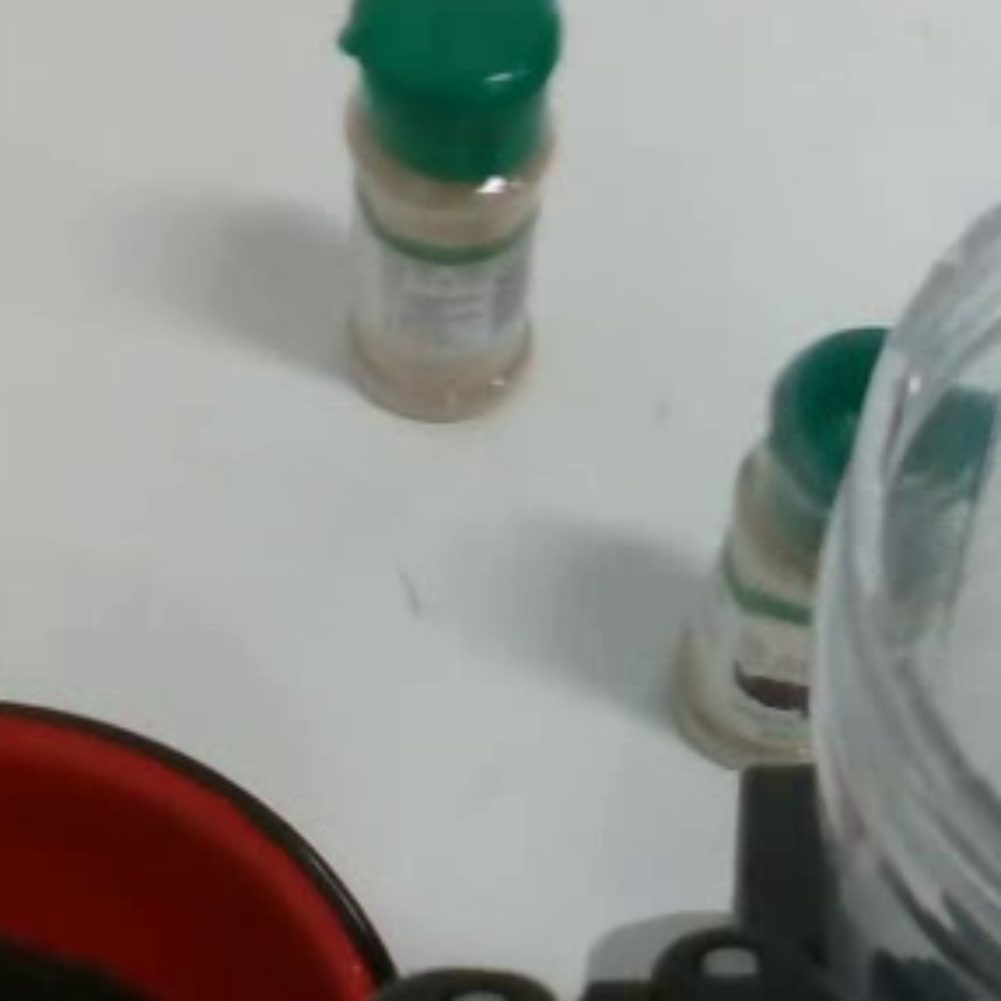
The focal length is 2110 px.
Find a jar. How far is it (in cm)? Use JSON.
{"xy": [453, 26], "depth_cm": 35.9}
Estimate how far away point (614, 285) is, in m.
0.468
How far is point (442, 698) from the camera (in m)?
0.416
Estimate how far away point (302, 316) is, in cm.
45.0
